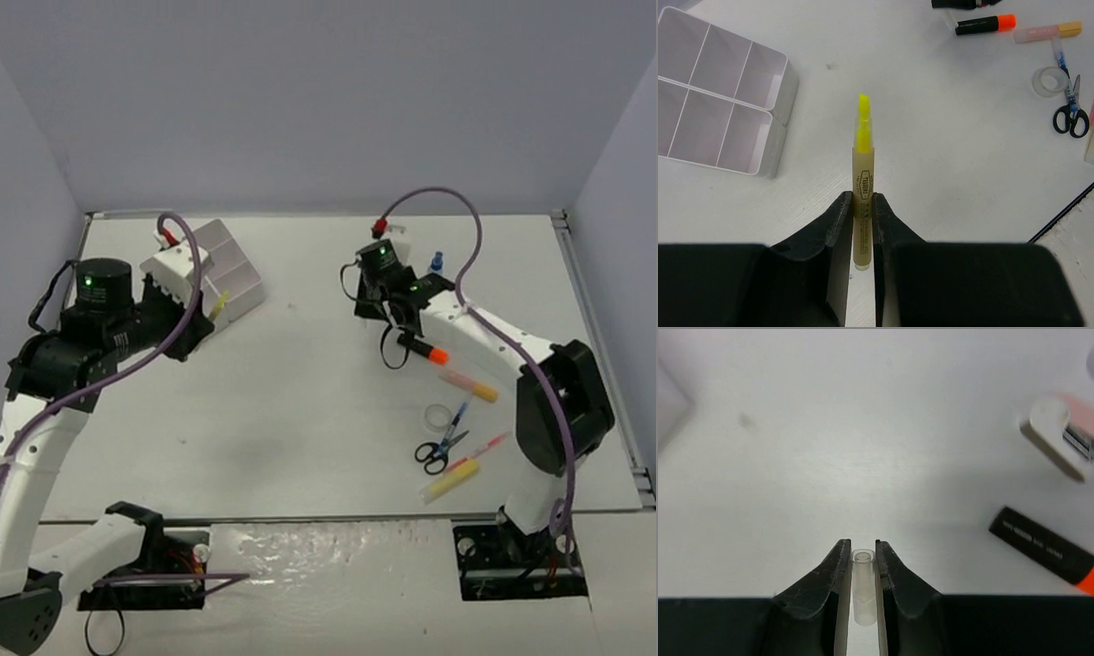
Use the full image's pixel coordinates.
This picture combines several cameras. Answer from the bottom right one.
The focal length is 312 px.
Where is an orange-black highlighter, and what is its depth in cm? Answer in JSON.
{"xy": [1051, 553], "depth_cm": 22.7}
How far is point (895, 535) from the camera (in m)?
0.27
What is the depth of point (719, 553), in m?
0.31
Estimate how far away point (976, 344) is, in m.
0.24
